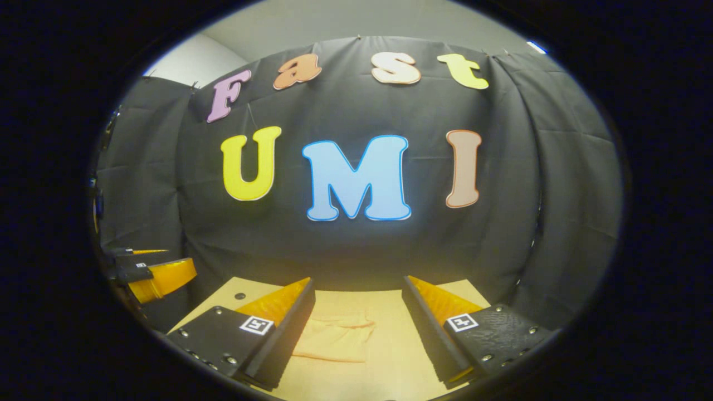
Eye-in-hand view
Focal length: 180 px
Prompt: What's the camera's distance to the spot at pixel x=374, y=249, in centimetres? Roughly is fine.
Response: 85 cm

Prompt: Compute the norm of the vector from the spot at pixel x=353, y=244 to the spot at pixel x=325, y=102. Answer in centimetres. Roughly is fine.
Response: 81 cm

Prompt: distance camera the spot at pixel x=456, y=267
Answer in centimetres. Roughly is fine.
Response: 85 cm

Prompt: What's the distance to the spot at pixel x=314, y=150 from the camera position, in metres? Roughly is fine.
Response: 0.77 m

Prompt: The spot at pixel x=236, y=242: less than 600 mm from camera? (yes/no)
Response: no

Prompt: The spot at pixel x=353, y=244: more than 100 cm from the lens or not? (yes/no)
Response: no

